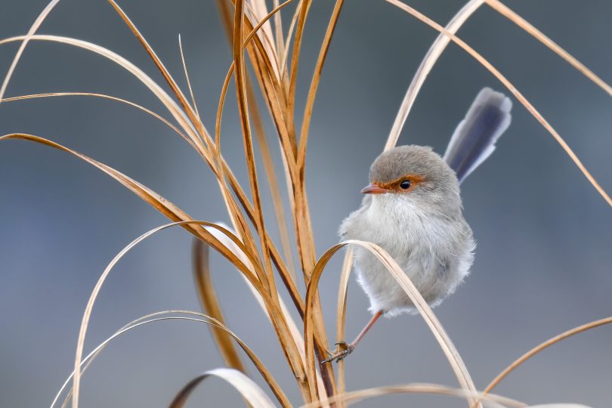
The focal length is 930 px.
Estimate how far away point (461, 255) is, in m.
0.324
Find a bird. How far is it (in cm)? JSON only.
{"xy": [421, 214], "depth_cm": 32.4}
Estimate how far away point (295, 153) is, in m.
0.250
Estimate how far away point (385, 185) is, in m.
0.327
